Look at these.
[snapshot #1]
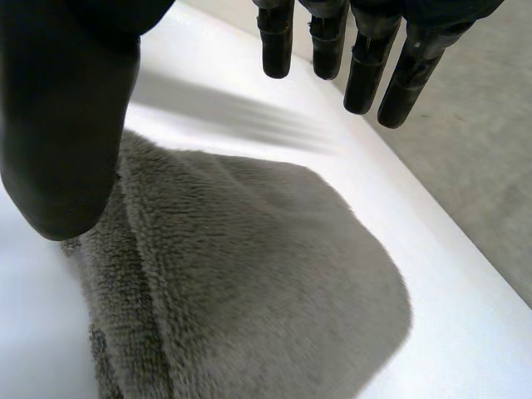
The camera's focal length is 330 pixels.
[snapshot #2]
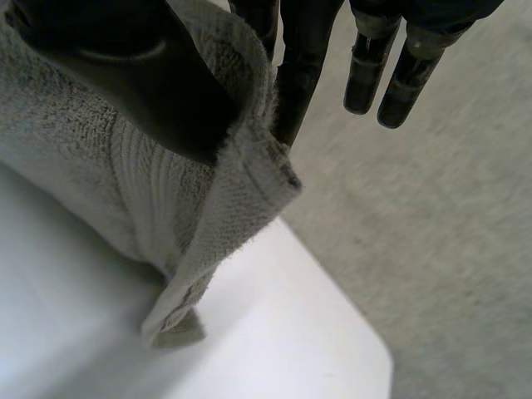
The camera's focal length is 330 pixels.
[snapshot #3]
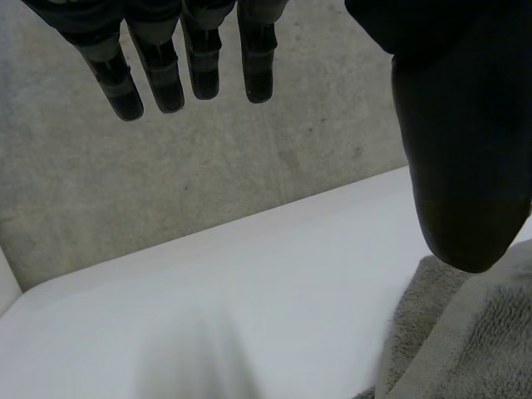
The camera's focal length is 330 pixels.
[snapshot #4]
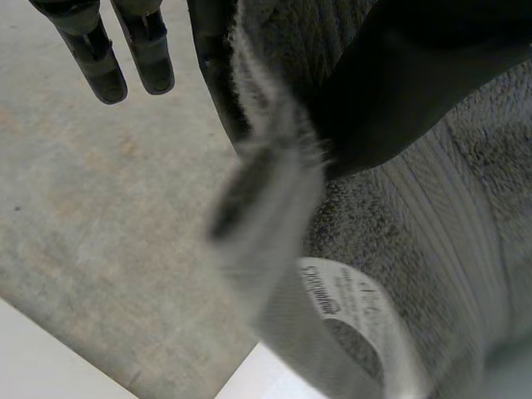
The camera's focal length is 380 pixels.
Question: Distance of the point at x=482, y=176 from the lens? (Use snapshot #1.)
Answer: That's 25.1 inches.

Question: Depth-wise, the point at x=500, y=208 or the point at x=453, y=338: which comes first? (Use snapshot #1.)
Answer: The point at x=453, y=338 is in front.

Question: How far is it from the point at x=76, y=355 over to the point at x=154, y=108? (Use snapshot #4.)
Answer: Somewhere around 17.4 inches.

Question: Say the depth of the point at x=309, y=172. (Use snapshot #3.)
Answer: 30.7 inches or so.

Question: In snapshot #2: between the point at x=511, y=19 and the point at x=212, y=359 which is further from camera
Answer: I think the point at x=511, y=19.

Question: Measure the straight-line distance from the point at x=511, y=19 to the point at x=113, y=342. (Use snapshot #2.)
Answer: Around 29.9 inches, point to point.

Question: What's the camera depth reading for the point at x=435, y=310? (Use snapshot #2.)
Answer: Estimated at 26.6 inches.

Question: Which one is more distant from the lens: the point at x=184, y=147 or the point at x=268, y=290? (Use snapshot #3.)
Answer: That would be the point at x=184, y=147.

